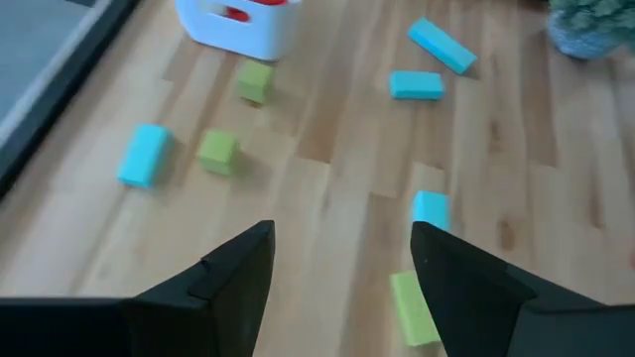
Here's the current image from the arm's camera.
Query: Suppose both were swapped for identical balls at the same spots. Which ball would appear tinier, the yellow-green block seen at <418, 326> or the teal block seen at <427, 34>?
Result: the teal block
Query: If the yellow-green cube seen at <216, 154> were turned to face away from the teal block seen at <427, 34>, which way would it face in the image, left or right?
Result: left
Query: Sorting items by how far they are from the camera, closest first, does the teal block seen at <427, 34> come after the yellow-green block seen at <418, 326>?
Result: yes
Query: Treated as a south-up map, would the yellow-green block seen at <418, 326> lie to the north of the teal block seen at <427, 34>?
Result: yes
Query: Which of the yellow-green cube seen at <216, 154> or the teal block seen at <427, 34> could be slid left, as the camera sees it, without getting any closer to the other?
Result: the yellow-green cube
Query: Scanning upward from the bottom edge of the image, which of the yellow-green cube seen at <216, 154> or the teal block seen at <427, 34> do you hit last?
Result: the teal block
